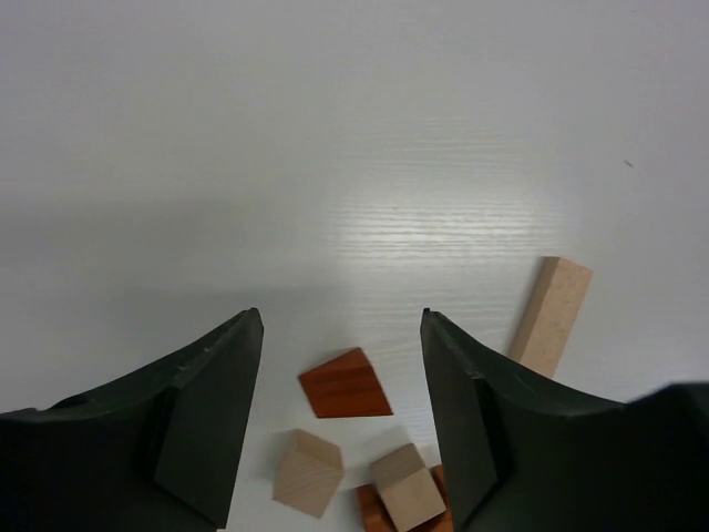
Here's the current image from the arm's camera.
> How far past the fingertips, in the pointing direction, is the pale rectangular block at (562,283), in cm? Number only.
7.9
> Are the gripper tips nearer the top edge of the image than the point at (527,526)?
yes
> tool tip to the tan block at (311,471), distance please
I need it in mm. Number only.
128
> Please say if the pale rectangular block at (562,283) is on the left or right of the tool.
right
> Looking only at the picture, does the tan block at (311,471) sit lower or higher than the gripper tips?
lower
